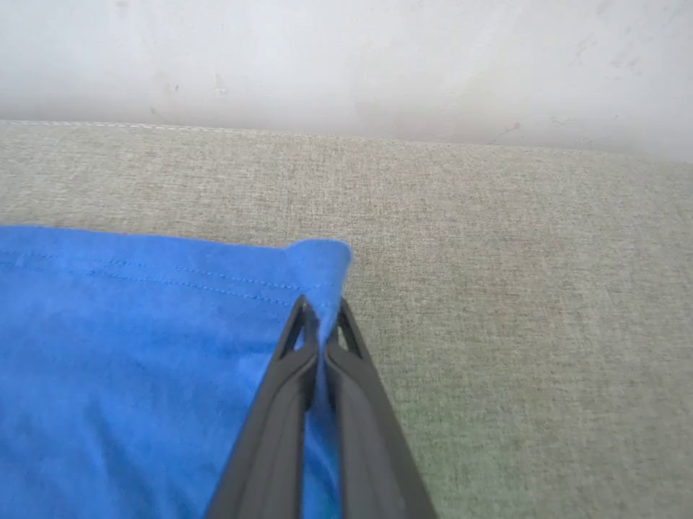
Q1. please estimate depth for pixel (641,299)
A1. 12.6 cm

Q2. Depth of pixel (667,307) from the viewer?
A2. 12.5 cm

Q3. Q: distance between the pale wall at (323,50) and pixel (658,50)?
A3. 22.3 cm

Q4. Which is nearest the camera out of pixel (504,443) and the pale wall at (323,50)?
A4. pixel (504,443)

Q5. between pixel (618,382) and pixel (311,176) which is further from camera
A5. pixel (311,176)

